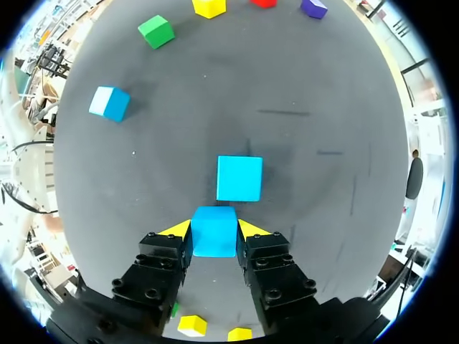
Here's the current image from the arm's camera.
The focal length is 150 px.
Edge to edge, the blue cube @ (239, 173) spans 2.8 cm.
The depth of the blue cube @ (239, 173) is 9.6 cm.
